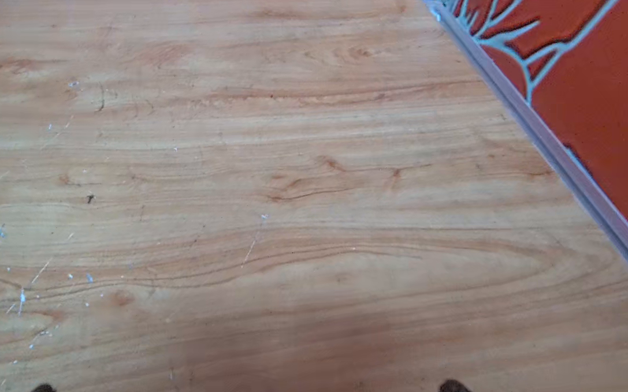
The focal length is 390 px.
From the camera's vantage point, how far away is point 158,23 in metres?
0.31

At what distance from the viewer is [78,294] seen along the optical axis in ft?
0.56

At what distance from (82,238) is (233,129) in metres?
0.11

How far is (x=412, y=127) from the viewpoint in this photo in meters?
0.28

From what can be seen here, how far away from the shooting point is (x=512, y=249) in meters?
0.23

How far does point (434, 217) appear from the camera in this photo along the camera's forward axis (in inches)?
9.26

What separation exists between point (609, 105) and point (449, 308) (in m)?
0.23

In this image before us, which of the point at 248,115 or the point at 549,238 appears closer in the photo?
the point at 549,238

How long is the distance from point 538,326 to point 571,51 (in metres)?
0.25

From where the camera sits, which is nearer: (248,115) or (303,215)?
(303,215)

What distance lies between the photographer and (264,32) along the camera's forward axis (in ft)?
1.07

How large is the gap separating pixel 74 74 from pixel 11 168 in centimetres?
9.0

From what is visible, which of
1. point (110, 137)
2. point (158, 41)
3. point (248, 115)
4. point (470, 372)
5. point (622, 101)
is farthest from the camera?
point (622, 101)

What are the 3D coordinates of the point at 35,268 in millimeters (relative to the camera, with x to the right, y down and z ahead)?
(-139, 34, 174)

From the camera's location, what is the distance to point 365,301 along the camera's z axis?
0.20 metres

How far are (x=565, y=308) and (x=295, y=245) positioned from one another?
0.437 ft

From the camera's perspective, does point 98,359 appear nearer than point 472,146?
Yes

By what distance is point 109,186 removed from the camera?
20.9 cm

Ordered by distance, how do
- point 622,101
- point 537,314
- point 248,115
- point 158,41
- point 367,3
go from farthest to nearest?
1. point 367,3
2. point 622,101
3. point 158,41
4. point 248,115
5. point 537,314

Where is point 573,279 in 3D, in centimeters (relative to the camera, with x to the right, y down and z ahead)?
(12.9, 3.9, 22.6)

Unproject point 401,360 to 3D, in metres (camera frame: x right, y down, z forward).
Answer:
(0.036, 0.068, 0.183)

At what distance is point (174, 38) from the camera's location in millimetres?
305

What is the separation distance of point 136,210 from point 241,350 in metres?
0.09
